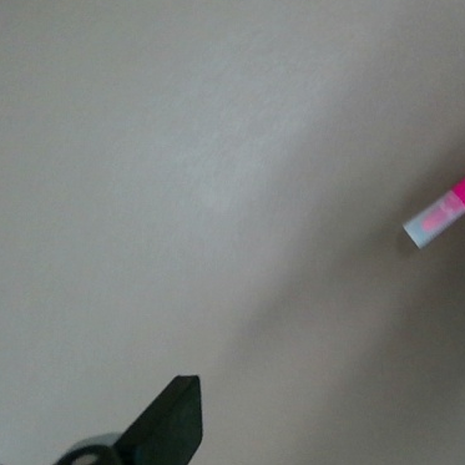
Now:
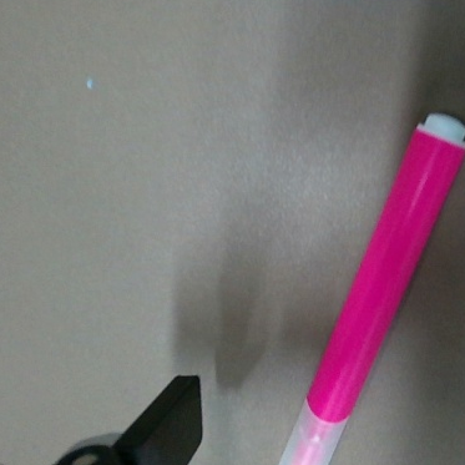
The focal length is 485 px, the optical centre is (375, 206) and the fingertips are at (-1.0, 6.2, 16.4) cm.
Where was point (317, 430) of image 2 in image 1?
[452, 206]
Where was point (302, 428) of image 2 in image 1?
[442, 203]
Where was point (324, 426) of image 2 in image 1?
[458, 205]
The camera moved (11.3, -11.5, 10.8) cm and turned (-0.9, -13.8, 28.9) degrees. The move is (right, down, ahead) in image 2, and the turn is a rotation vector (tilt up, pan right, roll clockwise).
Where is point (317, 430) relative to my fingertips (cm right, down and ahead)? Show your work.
Match in image 1: (452, 206)
Lens distortion: small
Corrected for the turn = (452, 206) rotated by (0.9, 13.8, -28.9) degrees = (561, 128)
Disparity in y = 128 - 430 = -302 px
Pixels from centre = 128 - 206 = -78 px
Depth = (focal length * move down - pixels from centre * move ahead) / disparity = (485 * (-11.5) - (-78) * 10.8) / (-302) = (-5577.5 - (-842.4)) / (-302) = -4735.1 / (-302) = 15.7 cm
Right of the camera = (x - centre x) * depth / focal length = (317 - 375) * 15.7 / 485 = -1.9 cm
Down from the camera = (y - centre y) * depth / focal length = (430 - 206) * 15.7 / 485 = 7.3 cm
Offset = (right, down, depth) - fingertips = (-1.9, 7.3, 15.7) - (-1.0, 6.2, 16.4) = (-0.9, 1.1, -0.7) cm
If I closed now, would that point be between the fingertips? maybe
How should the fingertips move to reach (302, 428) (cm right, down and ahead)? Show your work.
Match in image 1: (442, 203)
Lens distortion: small
Corrected for the turn = (442, 203) rotated by (0.9, 13.8, -28.9) degrees = (550, 131)
Disparity in y = 131 - 428 = -297 px
Pixels from centre = 131 - 206 = -75 px
Depth = (focal length * move down - pixels from centre * move ahead) / disparity = (485 * (-11.5) - (-75) * 10.8) / (-297) = (-5577.5 - (-810)) / (-297) = -4767.5 / (-297) = 16.1 cm
Right of the camera = (x - centre x) * depth / focal length = (302 - 375) * 16.1 / 485 = -2.4 cm
Down from the camera = (y - centre y) * depth / focal length = (428 - 206) * 16.1 / 485 = 7.4 cm
Offset = (right, down, depth) - fingertips = (-2.4, 7.4, 16.1) - (-1.0, 6.2, 16.4) = (-1.4, 1.2, -0.3) cm
If I closed now, would that point be between the fingertips? maybe
